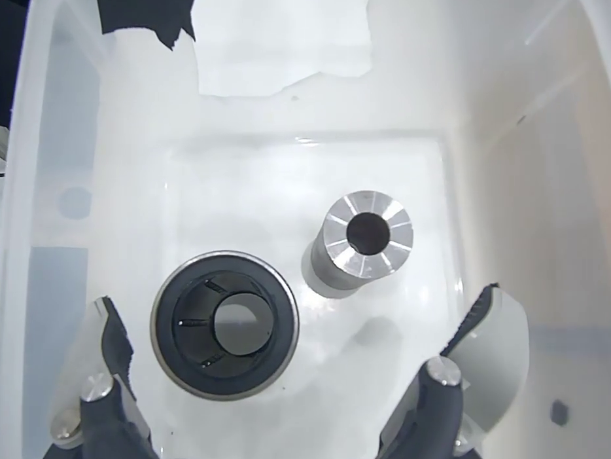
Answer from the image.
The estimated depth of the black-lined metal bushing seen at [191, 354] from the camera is 11.0 cm.
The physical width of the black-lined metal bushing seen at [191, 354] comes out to 5.0 cm.
